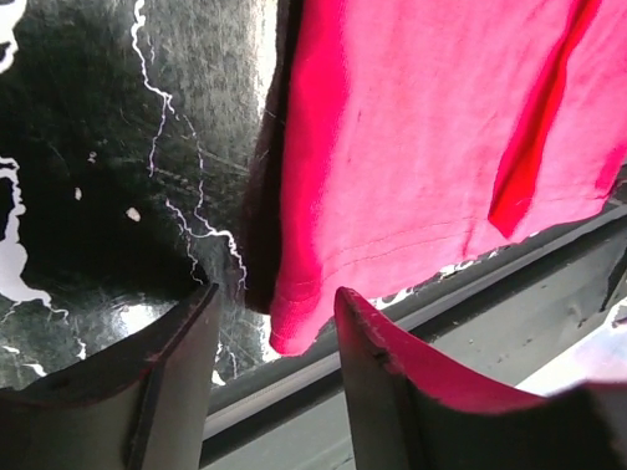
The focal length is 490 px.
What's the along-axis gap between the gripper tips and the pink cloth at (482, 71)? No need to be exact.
About 0.07 m along the axis.
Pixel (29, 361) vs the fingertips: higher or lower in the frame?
Pixel (29, 361) is lower in the frame.
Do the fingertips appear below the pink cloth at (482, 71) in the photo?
Yes.
